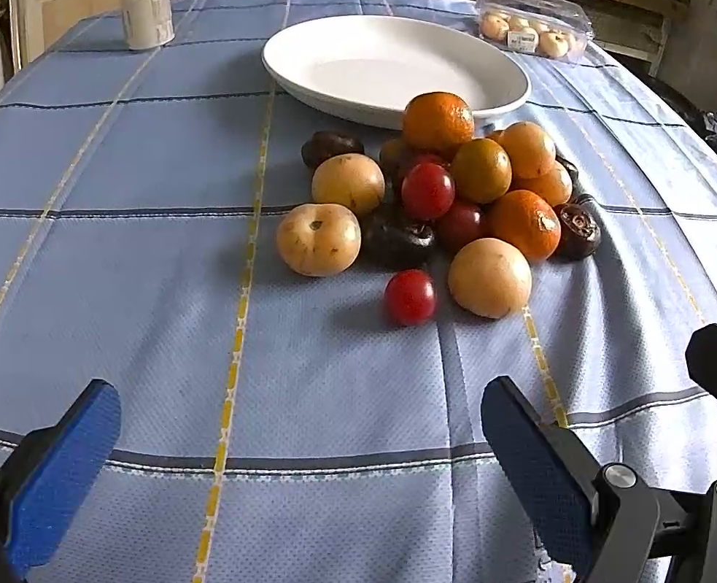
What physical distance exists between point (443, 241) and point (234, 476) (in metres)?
0.171

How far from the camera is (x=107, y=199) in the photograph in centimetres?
27.2

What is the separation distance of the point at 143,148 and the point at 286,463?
268 mm

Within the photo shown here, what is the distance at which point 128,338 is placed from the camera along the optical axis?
20.8cm

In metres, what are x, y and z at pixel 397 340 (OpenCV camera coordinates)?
(0.020, 0.025, 0.225)

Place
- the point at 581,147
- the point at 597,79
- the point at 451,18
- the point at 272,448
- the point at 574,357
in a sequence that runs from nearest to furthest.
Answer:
the point at 272,448, the point at 574,357, the point at 581,147, the point at 597,79, the point at 451,18

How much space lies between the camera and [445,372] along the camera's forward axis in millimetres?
215

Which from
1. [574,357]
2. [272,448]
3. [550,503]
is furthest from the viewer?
[574,357]

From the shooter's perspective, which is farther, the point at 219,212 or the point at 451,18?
the point at 451,18

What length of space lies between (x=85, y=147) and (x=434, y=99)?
11.00 inches

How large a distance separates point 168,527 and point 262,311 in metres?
0.118

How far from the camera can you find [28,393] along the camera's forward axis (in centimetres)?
17.7

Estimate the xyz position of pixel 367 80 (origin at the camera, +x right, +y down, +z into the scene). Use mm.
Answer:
(13, -200, 395)

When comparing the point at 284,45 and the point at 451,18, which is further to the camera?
the point at 451,18

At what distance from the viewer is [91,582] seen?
5.08 inches

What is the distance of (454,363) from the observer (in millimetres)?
219

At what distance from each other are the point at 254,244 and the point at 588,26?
21.47 inches

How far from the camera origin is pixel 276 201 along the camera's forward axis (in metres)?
0.283

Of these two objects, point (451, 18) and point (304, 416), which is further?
point (451, 18)

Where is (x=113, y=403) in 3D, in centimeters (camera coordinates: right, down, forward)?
(-6.3, 3.1, 10.3)

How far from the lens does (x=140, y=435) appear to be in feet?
0.577

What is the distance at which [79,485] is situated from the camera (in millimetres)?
79

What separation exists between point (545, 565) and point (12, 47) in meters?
1.804
